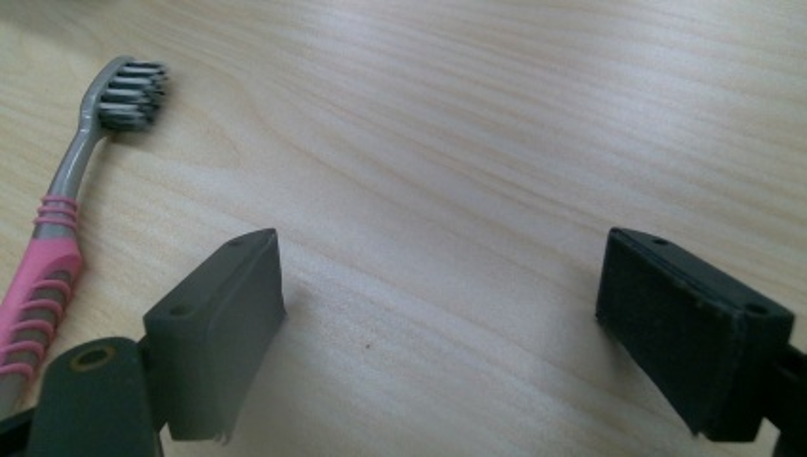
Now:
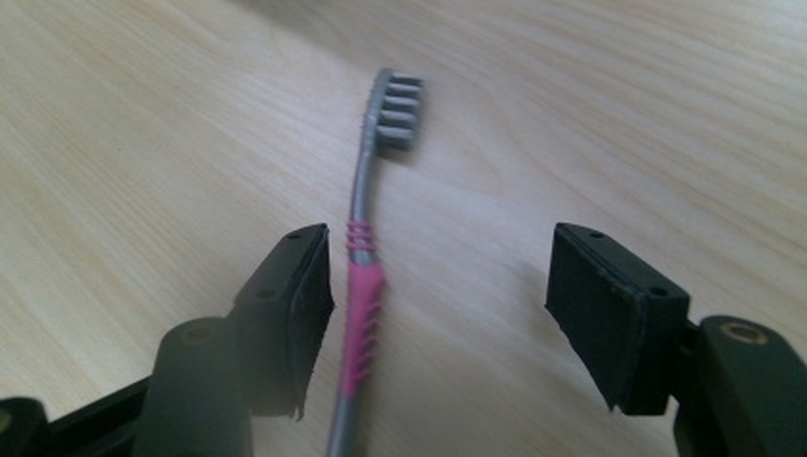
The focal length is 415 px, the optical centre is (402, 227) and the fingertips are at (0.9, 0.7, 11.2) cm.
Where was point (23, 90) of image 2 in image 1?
out of view
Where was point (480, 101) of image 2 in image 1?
[229, 88]
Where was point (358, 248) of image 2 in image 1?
[46, 222]
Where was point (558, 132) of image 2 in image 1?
[304, 109]
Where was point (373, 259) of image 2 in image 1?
[69, 237]
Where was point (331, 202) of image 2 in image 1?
[43, 188]
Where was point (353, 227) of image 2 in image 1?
[47, 201]
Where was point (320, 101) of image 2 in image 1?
[57, 96]
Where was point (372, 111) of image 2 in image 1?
[95, 90]
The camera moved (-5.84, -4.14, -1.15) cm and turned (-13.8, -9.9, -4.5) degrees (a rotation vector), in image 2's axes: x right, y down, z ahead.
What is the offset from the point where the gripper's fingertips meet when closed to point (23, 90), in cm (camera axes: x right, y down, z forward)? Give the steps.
Same point in image 1: out of view, so can't triangulate
Depth by eye ≈ 18.0 cm
Right of the camera ≈ -16.6 cm
Down from the camera ≈ -6.0 cm
Offset = (right, down, depth) − fingertips = (-16.6, -6.0, 18.0) − (0.9, 0.7, 11.2) = (-17.5, -6.7, 6.8) cm
Between the fingers? no
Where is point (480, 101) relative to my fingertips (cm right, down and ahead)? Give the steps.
Same point in image 1: (229, 88)
Lens distortion: small
Corrected for the turn = (229, 88) rotated by (13.8, 9.9, 4.5) degrees = (309, -35)
Shift in x = 309 − 480 = -171 px
Pixels from centre = 309 − 402 = -93 px
Depth = (focal length × move right − pixels from centre × move ahead) / shift = (415 × (-5.84) − (-93) × (-1.15)) / (-171) = (-2423.6 − 106.95) / (-171) = -2530.55 / (-171) = 14.8 cm
Right of the camera = (x − centre x) × depth / focal length = (480 − 402) × 14.8 / 415 = 2.8 cm
Down from the camera = (y − centre y) × depth / focal length = (101 − 227) × 14.8 / 415 = -4.5 cm
Offset = (right, down, depth) − fingertips = (2.8, -4.5, 14.8) − (0.9, 0.7, 11.2) = (1.9, -5.2, 3.6) cm
Between the fingers? no
